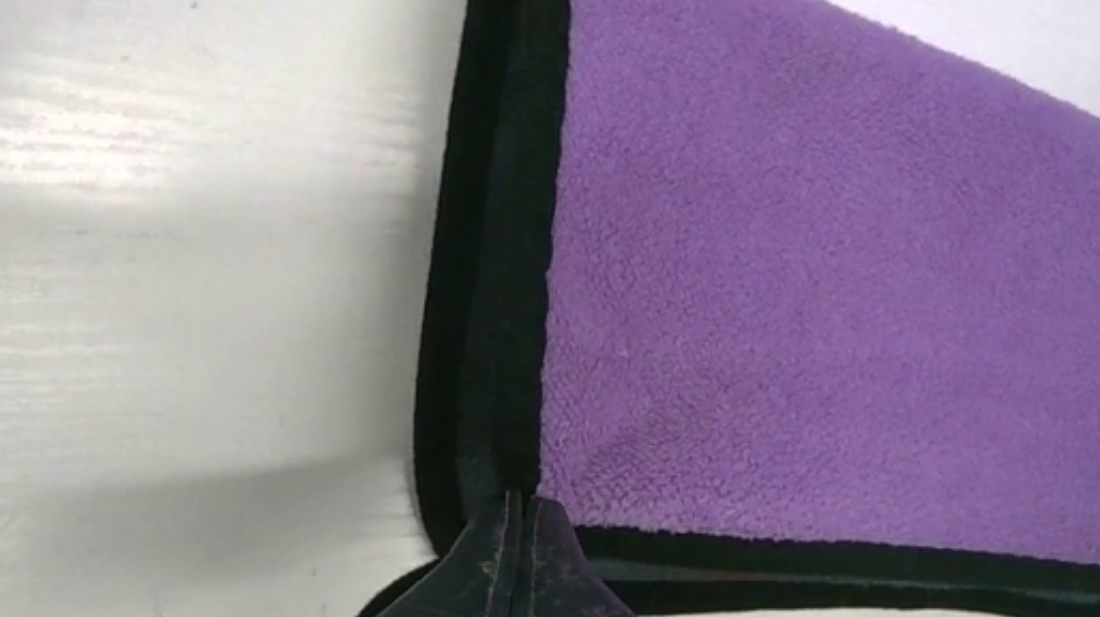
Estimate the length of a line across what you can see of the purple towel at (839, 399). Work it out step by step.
Physical size ≈ 14.2 cm
Edges: (814, 603), (886, 29)
Size in pixels = √((886 - 814)² + (603 - 29)²) = 578 px
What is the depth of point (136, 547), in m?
0.17
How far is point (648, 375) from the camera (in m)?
0.17
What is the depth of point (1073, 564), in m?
0.22
